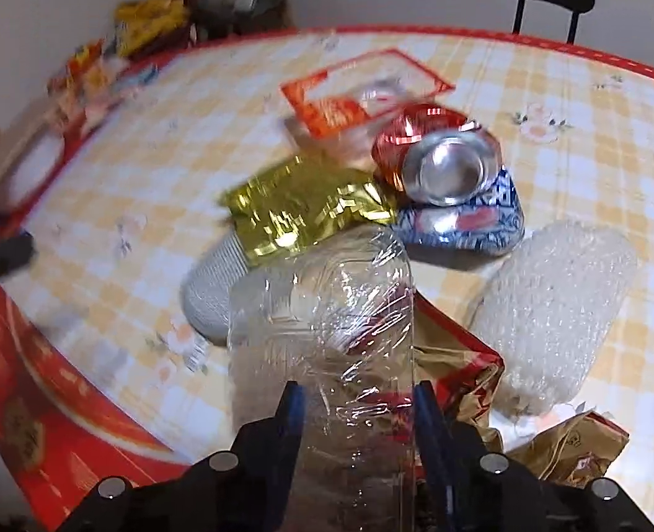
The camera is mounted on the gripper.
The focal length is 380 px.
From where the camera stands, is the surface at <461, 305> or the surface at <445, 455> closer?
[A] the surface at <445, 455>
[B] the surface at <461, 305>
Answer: A
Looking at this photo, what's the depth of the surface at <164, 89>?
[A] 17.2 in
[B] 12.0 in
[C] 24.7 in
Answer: C
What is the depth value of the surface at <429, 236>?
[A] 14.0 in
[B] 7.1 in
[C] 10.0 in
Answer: C
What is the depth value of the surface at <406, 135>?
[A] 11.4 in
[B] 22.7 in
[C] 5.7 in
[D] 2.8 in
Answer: A
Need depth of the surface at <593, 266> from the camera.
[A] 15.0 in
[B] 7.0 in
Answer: B
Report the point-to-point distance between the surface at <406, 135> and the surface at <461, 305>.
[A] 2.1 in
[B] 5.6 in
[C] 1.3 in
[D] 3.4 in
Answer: B
